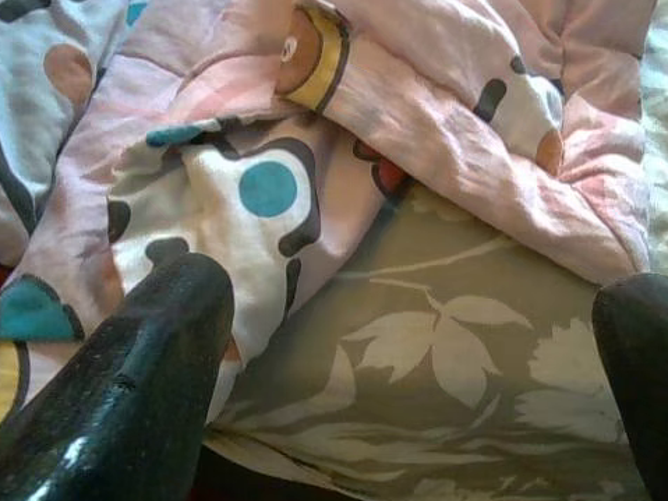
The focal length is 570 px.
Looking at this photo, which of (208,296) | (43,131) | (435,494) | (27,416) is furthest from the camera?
(435,494)

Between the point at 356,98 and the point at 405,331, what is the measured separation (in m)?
0.115

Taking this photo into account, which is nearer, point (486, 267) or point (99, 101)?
point (486, 267)

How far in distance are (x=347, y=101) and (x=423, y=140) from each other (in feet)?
0.133

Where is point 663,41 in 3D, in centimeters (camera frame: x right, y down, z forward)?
(20.2, -12.9, 33.1)

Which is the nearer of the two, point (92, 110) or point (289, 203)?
point (289, 203)

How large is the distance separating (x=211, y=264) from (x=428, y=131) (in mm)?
183

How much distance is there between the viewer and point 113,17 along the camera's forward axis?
341 millimetres

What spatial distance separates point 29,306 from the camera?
0.264 metres

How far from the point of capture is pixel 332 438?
331 millimetres

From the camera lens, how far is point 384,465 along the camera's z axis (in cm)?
35.0

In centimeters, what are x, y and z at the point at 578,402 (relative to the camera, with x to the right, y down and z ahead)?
(11.9, 7.5, 26.5)

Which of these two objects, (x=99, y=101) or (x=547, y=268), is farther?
(x=99, y=101)

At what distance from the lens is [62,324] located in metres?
0.261

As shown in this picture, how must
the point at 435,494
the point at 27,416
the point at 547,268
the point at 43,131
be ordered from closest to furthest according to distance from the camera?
the point at 27,416 → the point at 547,268 → the point at 43,131 → the point at 435,494

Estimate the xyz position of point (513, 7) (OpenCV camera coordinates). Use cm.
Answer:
(9.7, -13.1, 29.8)

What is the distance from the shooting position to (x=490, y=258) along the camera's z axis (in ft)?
0.877

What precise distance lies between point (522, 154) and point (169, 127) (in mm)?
169

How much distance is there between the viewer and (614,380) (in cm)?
8.9

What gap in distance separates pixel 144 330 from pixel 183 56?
29.6cm

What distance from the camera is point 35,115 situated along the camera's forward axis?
11.91 inches

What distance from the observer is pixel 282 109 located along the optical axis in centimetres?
28.0

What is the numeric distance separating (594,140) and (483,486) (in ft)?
0.776
